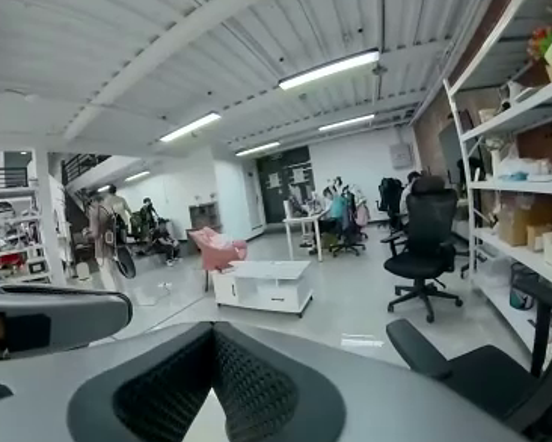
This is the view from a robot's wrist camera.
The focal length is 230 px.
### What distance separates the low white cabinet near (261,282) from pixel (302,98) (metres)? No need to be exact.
They're about 3.55 m apart.

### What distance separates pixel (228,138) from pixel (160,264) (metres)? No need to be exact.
They're about 3.61 m apart.

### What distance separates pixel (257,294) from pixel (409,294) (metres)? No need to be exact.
They're about 1.45 m apart.

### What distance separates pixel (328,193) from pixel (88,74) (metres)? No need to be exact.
They're about 4.08 m apart.

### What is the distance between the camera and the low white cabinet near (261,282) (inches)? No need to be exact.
89 in from the camera.

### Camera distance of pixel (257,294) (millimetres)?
Its depth is about 2316 mm.

